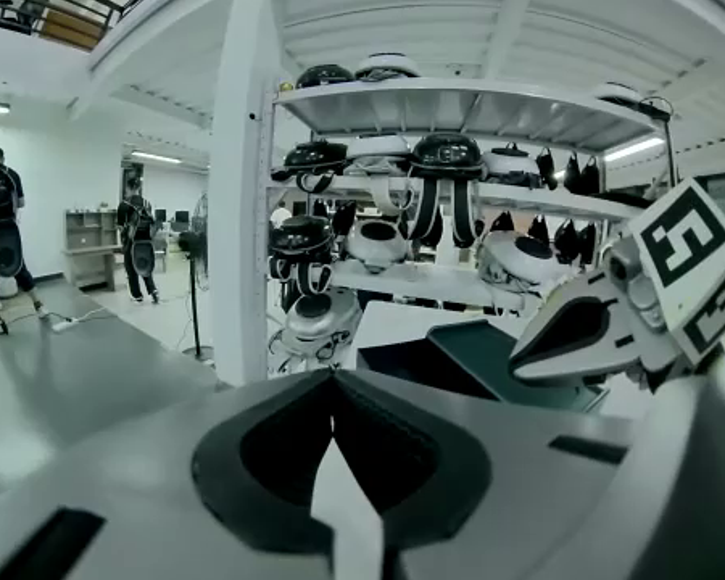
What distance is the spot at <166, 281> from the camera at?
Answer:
341.7 centimetres from the camera.
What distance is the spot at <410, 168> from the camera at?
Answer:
94.6 centimetres from the camera.
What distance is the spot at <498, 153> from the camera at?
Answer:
92.8 centimetres from the camera.
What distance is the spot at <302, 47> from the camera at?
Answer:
150.3 centimetres from the camera.
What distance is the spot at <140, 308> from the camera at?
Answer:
233.4 centimetres from the camera.
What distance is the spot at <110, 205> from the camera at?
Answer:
252.2 centimetres from the camera.
